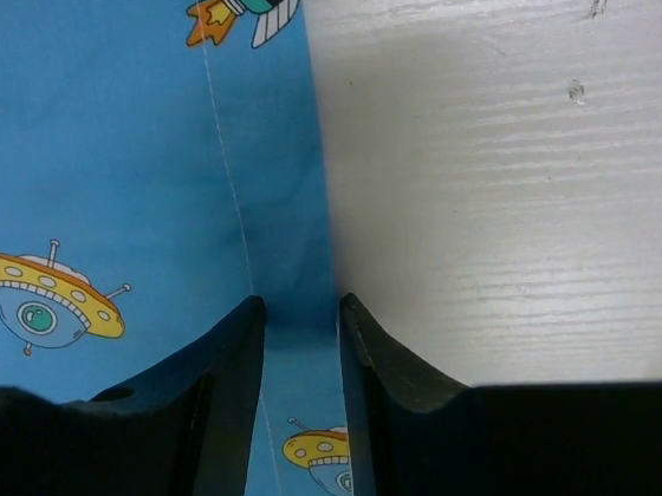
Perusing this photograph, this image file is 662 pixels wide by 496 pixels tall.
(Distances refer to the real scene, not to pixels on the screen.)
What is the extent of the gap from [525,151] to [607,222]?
0.101ft

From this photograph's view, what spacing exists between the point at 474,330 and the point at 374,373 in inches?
2.96

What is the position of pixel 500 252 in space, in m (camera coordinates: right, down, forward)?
(0.049, 0.001, 0.137)

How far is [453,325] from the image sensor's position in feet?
0.485

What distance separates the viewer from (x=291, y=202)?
13.8 cm

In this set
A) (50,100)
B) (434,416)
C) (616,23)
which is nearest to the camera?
(434,416)

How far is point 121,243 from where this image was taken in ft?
0.499

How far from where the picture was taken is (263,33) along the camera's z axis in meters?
0.121

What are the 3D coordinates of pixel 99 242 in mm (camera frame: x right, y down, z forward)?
(-77, -2, 153)

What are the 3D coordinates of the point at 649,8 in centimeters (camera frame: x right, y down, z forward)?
(7.4, -5.6, 10.8)

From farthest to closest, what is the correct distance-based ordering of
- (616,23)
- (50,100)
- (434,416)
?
1. (50,100)
2. (616,23)
3. (434,416)

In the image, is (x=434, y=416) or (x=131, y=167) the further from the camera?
(x=131, y=167)

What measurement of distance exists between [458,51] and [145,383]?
104 mm

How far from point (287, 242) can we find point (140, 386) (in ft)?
0.243

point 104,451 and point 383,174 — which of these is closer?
point 104,451

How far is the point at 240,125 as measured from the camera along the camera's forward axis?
131mm

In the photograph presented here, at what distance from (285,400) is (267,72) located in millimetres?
112

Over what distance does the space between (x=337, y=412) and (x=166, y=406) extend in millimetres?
115

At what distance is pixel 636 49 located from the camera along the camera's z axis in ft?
0.367

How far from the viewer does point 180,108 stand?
0.432ft

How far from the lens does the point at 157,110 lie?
0.133 m

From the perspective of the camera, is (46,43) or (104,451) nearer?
(104,451)

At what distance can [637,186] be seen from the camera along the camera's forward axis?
124mm
